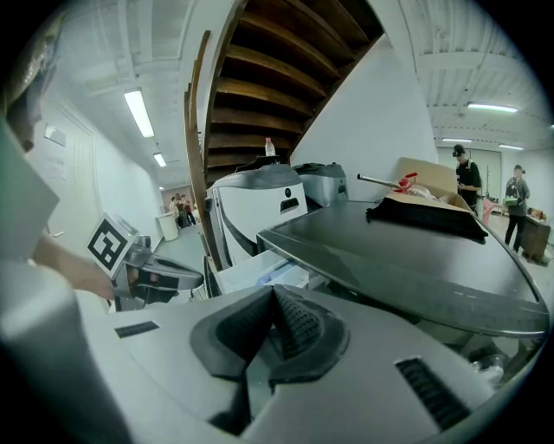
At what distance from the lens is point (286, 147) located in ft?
5.57

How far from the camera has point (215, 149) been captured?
1.23m

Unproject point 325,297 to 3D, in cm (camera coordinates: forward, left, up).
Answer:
(8.1, -3.4, -5.5)

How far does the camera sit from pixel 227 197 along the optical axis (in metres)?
0.67

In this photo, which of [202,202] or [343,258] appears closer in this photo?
[343,258]

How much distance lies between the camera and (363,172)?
122.9cm

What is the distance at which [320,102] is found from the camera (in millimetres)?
1199

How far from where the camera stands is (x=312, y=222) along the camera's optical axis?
1.271 ft

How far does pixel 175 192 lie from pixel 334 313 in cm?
588.3

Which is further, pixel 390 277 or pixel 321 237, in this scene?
pixel 321 237

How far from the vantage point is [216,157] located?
1.37 metres

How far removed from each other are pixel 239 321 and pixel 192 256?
108.33 inches

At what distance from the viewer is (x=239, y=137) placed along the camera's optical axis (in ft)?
4.21

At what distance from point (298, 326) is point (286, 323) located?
0.047 ft

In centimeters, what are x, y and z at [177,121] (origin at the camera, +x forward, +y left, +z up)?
(186.2, 199.7, 197.5)

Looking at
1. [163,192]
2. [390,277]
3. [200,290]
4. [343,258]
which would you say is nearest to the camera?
[390,277]

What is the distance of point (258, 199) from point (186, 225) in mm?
5033

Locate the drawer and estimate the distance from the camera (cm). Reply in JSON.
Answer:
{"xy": [251, 270], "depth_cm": 29.2}
